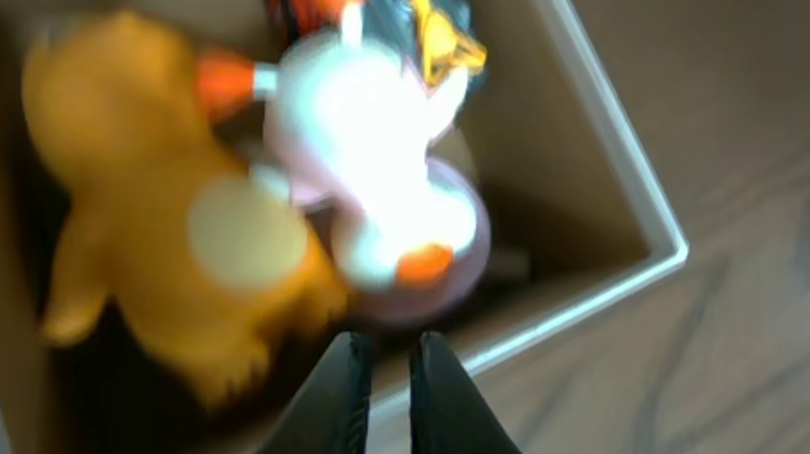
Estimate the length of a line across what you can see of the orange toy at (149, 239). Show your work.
Real size ≈ 12.7 cm
Edges: (29, 57), (246, 385)
Size in pixels = √((246 - 29)² + (385 - 57)²) = 393 px
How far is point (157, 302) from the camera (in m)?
0.167
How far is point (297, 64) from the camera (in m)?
0.186
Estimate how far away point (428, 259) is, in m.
0.199
